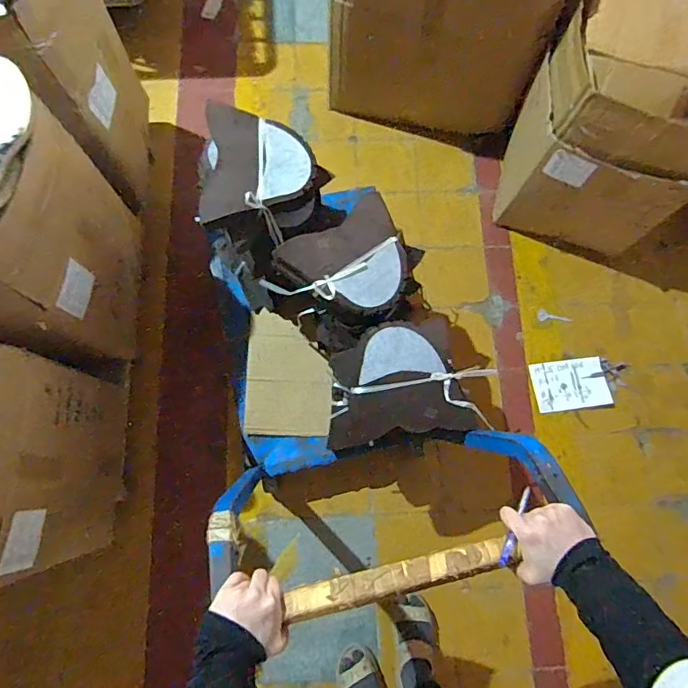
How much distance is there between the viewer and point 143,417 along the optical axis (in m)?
1.31

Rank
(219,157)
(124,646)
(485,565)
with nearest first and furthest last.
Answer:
(485,565) → (219,157) → (124,646)

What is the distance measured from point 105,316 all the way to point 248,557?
2.303 ft

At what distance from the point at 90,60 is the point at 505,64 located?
978mm

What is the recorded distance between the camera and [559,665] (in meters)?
1.25

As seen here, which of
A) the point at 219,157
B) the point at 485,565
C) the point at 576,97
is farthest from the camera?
the point at 576,97

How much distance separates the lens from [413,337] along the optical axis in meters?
0.93

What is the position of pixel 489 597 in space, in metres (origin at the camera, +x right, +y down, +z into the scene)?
(0.385, 0.673, 1.296)

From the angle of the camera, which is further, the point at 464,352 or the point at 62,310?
the point at 464,352

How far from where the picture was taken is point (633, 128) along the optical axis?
3.502 ft

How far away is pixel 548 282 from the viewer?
1.47 meters

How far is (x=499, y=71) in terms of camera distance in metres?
1.26

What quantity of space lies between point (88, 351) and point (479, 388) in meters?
1.01

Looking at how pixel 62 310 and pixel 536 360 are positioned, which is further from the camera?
pixel 536 360

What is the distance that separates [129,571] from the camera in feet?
4.05

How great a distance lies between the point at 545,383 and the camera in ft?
4.65

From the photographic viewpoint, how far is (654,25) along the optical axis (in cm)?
109.6

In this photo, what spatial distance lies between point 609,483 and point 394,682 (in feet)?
2.57

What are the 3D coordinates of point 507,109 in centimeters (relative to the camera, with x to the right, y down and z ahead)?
(45.9, -65.7, 136.7)

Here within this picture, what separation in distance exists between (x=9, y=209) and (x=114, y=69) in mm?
559

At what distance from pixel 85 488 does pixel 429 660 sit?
2.887ft

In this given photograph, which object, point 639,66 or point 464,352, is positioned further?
point 464,352

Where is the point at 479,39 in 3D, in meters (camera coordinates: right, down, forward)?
(0.334, -0.751, 1.203)
